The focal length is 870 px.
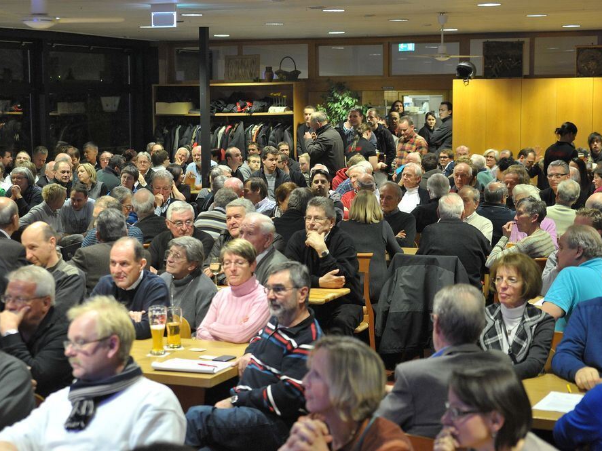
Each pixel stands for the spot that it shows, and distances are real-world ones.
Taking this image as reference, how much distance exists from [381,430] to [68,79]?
13.1 meters

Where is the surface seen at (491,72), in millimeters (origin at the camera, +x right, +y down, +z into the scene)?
(3303, -2657, 15126)

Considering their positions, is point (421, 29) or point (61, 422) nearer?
point (61, 422)

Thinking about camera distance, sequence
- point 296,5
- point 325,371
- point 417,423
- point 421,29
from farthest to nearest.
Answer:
1. point 421,29
2. point 296,5
3. point 417,423
4. point 325,371

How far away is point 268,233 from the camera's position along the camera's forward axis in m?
6.06

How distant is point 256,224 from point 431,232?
63.4 inches

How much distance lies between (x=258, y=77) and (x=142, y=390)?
516 inches

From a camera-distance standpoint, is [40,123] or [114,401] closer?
[114,401]

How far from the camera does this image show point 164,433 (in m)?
3.13

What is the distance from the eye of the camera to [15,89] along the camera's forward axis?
13.7m

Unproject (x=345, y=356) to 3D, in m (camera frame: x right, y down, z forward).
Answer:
(0.14, 0.41, 2.74)

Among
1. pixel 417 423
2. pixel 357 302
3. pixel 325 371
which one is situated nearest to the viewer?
pixel 325 371

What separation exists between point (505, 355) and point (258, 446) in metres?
1.22

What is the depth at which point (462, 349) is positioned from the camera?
133 inches

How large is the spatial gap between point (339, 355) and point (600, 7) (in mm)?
9102

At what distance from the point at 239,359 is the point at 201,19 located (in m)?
8.12

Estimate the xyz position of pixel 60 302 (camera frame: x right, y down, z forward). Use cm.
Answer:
(-134, 43, 487)

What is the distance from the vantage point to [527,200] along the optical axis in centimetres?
656

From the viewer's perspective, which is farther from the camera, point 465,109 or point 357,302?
point 465,109

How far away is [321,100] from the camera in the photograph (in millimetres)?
15874

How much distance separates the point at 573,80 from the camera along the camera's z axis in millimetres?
14554

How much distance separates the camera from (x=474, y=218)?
7681mm

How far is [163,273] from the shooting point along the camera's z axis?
225 inches
